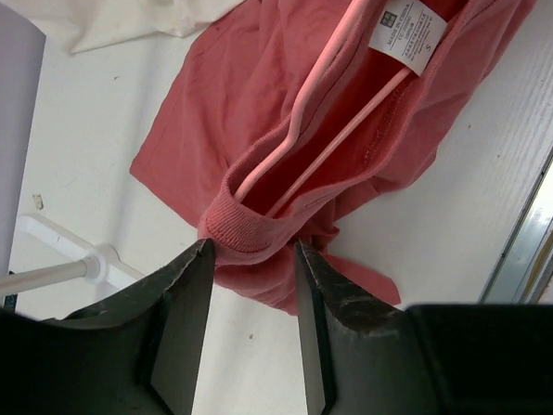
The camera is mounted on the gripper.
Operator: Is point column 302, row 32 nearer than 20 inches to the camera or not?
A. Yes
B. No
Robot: A.
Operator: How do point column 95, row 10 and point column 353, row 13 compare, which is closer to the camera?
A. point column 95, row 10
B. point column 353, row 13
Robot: B.
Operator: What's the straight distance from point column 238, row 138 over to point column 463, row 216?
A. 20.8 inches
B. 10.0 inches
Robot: B.
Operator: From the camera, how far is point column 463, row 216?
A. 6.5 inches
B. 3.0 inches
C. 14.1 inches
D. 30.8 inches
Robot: C.
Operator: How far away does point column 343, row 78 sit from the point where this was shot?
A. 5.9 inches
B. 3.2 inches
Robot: A.
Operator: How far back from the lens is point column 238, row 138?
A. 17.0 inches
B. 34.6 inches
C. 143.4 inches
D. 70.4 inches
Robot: A.
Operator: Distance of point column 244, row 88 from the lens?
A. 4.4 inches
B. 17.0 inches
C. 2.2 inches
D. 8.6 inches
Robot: B.
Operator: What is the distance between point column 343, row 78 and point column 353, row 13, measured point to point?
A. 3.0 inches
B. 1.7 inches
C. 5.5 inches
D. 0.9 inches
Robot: D.
